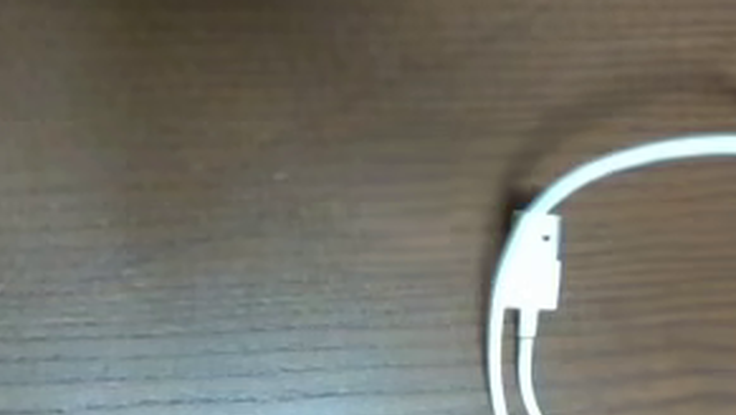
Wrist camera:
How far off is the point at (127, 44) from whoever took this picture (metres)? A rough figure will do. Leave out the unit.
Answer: 0.20
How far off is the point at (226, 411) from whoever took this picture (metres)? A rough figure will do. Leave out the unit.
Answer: 0.21
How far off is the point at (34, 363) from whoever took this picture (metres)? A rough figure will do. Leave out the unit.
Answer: 0.20
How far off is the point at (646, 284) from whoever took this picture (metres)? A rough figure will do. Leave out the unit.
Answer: 0.23
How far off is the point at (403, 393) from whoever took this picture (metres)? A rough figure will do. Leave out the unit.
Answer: 0.22
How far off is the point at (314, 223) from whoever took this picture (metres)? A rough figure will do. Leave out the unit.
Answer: 0.21
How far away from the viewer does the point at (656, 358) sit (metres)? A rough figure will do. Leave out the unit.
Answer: 0.23
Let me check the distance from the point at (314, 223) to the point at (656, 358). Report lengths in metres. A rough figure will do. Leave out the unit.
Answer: 0.11
